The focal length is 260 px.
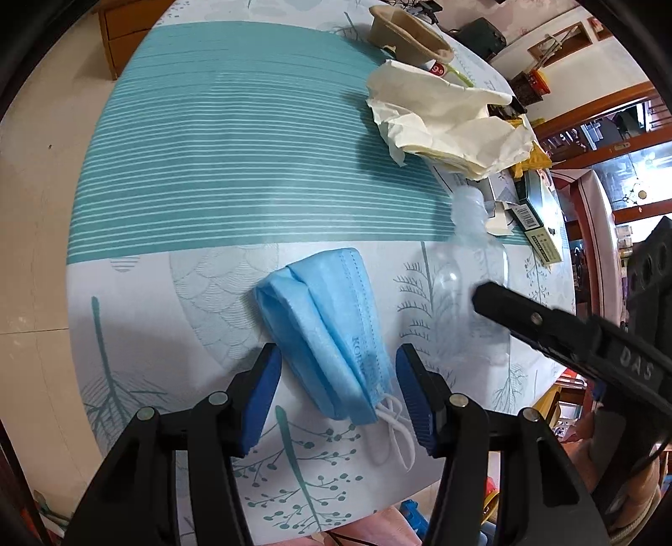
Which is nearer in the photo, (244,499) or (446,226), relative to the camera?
(244,499)

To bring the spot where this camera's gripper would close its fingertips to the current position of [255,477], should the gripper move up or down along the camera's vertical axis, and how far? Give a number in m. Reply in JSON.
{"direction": "down", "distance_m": 0.077}

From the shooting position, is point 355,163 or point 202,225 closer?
point 202,225

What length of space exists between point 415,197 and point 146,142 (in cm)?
18.5

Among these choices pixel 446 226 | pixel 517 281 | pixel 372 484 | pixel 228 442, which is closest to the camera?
pixel 228 442

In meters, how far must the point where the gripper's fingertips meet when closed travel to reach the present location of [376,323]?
0.026

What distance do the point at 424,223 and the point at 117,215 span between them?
19.7 centimetres

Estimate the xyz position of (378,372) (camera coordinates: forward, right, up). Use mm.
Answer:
(128, 23, -46)

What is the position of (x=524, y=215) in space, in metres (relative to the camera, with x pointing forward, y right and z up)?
(0.221, 0.208, 0.077)

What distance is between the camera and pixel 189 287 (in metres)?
0.114

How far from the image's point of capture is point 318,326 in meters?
0.112

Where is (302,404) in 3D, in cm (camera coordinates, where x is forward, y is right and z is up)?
(13.1, -1.8, -6.6)

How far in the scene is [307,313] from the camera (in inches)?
4.37

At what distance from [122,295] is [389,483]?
212 millimetres

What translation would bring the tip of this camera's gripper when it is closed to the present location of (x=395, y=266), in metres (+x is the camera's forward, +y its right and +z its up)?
(0.032, 0.039, 0.047)

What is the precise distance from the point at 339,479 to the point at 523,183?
32.2 centimetres

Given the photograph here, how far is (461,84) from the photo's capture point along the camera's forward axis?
8.21 inches

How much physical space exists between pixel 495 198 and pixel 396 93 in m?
0.124

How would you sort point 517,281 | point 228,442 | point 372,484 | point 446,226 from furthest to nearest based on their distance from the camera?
point 517,281, point 446,226, point 372,484, point 228,442

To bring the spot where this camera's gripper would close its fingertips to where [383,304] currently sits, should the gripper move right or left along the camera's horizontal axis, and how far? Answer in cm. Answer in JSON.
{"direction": "right", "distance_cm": 3.0}

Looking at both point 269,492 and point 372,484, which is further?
point 372,484

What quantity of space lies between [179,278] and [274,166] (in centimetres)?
8.1

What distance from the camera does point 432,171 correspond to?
187 millimetres

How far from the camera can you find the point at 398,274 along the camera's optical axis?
16.2 centimetres

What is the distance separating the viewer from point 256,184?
13.1 centimetres

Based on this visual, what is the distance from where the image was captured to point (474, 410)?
0.069 meters

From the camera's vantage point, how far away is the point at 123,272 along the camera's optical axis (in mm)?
99
